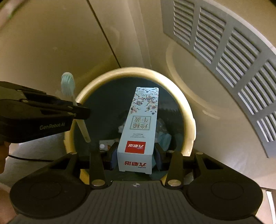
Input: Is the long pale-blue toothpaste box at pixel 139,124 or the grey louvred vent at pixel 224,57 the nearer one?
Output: The grey louvred vent, by the look of it.
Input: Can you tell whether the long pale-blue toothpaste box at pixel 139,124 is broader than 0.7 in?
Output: Yes
